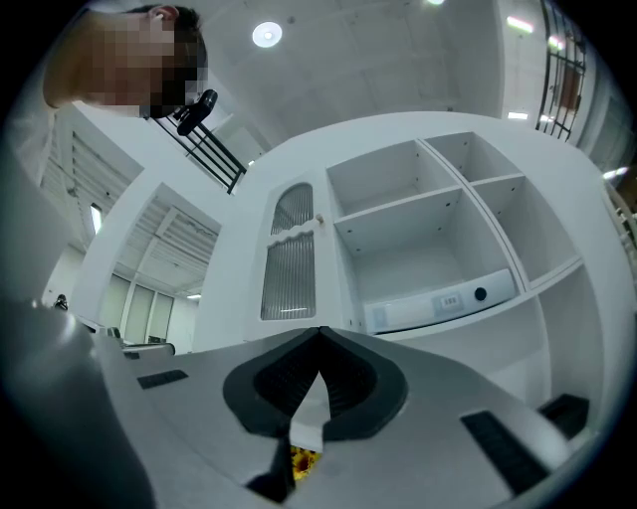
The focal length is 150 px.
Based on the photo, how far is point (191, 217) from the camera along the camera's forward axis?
1316mm

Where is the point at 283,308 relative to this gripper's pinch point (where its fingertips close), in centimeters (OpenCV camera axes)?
(-8.8, 9.0, 27.2)

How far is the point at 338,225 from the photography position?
440mm

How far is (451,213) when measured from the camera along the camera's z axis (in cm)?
38.3

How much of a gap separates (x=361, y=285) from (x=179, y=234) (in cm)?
268.3

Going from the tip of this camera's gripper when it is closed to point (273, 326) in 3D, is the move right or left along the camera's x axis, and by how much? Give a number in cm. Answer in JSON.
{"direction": "left", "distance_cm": 11.2}

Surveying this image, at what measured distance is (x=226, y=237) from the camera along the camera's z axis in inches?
51.40

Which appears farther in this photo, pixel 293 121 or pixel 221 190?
pixel 293 121

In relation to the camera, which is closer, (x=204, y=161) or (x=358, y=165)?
(x=358, y=165)

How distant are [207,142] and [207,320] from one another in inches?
92.56

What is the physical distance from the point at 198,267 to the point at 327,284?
3580 millimetres

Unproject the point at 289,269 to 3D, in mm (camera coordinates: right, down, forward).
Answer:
(-86, 44, 426)

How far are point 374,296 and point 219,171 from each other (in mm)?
2471

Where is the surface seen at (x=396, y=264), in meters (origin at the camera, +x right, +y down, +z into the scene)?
(0.295, 0.039, 0.535)

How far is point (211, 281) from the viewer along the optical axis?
110.8cm

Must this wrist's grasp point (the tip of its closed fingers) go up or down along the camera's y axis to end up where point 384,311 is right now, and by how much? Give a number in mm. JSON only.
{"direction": "down", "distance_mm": 60}

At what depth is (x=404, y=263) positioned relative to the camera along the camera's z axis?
52.3cm

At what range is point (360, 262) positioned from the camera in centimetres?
60.4

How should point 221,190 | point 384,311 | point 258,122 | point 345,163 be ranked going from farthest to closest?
point 258,122
point 221,190
point 345,163
point 384,311

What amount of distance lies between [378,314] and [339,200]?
0.593 m

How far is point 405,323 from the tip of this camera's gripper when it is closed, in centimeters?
23.6

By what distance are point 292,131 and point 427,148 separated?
15.704 feet

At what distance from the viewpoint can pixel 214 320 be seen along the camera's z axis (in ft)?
2.921

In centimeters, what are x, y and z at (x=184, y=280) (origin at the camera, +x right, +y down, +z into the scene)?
(-374.6, 72.9, 334.3)

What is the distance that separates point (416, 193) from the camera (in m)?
0.623

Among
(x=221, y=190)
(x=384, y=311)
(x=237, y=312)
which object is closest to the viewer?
(x=384, y=311)
